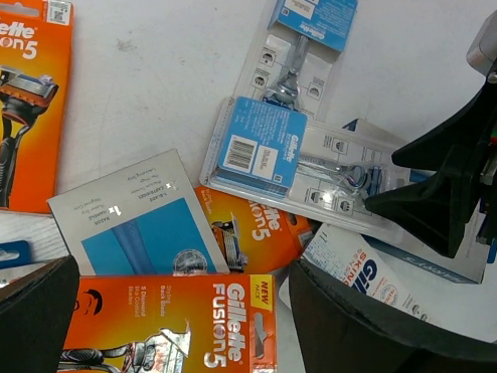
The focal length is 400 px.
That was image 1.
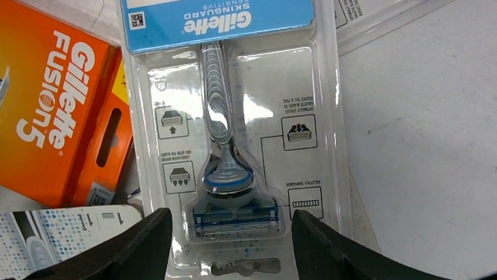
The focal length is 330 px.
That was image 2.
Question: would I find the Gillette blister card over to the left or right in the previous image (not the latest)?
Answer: left

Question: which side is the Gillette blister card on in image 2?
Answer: left

